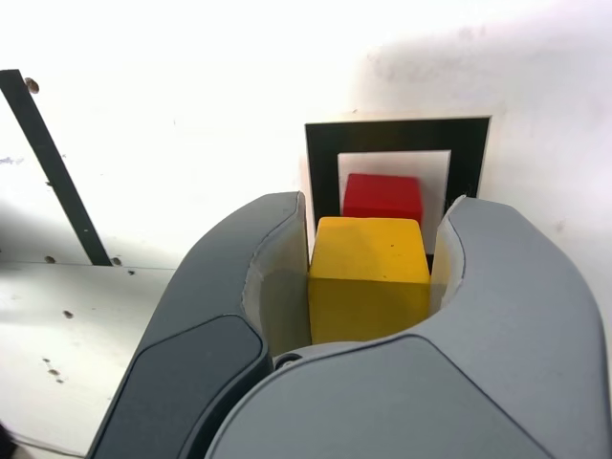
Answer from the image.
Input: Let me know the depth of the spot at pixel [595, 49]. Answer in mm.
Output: 167 mm
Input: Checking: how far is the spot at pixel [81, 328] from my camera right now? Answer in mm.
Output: 357 mm
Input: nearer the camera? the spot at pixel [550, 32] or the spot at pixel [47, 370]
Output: the spot at pixel [550, 32]
